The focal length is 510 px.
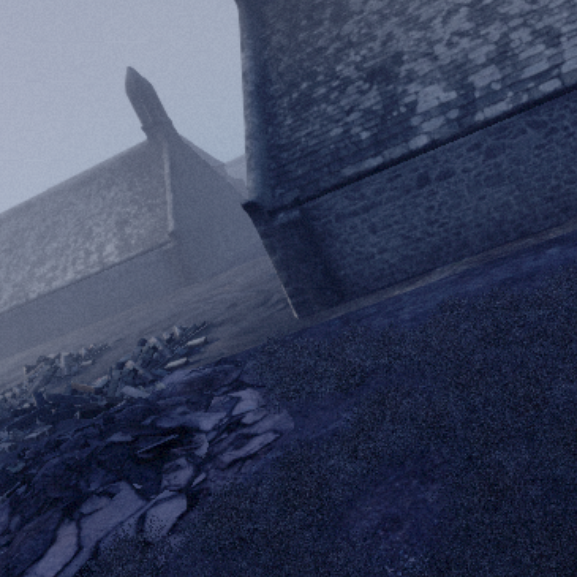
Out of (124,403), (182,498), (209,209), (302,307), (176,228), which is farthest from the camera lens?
(209,209)

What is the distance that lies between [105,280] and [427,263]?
86.3ft

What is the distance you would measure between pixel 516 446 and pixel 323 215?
370 inches

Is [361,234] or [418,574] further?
[361,234]

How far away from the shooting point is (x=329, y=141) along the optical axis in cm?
1355

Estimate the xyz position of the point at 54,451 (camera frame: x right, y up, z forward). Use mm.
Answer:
(-4328, -3131, 9989)

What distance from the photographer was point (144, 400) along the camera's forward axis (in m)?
10.6

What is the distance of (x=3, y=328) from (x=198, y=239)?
14988 millimetres

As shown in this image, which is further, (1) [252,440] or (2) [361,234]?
(2) [361,234]

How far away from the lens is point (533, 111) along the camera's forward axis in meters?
11.4

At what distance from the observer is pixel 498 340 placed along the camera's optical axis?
6889 mm

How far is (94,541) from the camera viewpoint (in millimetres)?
6785

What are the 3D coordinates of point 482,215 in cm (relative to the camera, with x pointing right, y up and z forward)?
(483, 177, 1226)

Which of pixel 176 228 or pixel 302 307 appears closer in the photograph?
pixel 302 307

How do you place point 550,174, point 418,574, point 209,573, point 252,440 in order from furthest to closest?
1. point 550,174
2. point 252,440
3. point 209,573
4. point 418,574

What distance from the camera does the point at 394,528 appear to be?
4.67m

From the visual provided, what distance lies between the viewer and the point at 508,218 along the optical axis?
1212cm

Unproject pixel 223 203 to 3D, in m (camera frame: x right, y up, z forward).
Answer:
(-4.51, 6.07, 40.41)

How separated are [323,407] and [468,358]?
8.97 ft

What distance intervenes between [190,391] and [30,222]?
3433 cm

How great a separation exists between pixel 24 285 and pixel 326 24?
96.3 feet

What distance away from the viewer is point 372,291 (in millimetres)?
13370

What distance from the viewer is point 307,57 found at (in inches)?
606
